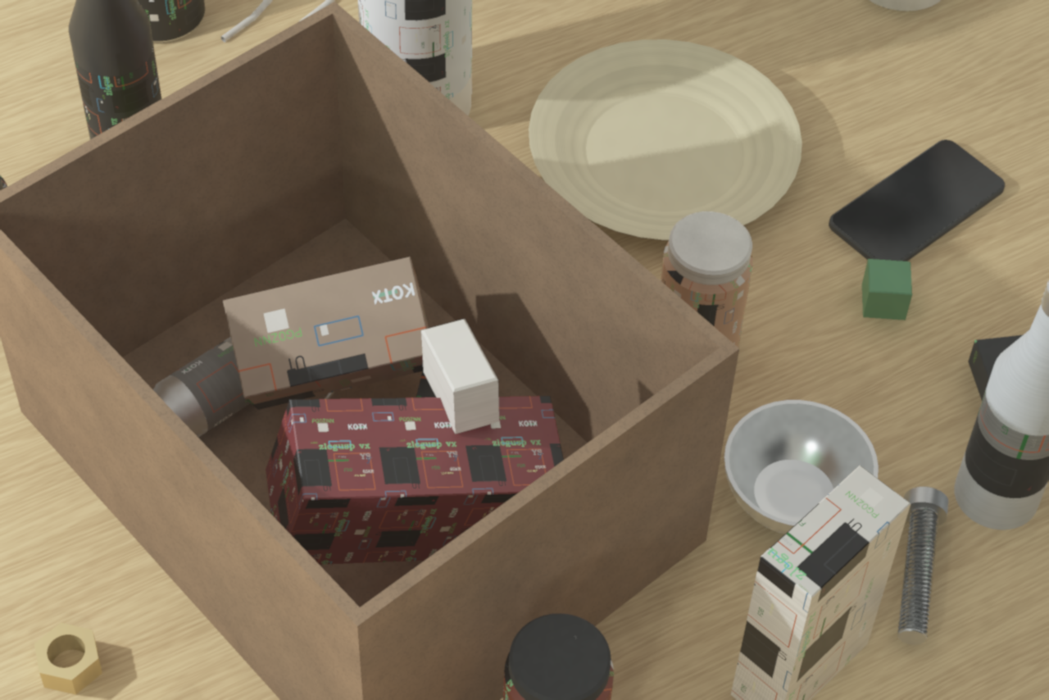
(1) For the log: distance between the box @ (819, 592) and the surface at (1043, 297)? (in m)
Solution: 0.24 metres
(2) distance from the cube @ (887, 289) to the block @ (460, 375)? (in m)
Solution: 0.41 metres
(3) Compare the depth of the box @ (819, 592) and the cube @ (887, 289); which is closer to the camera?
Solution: the box
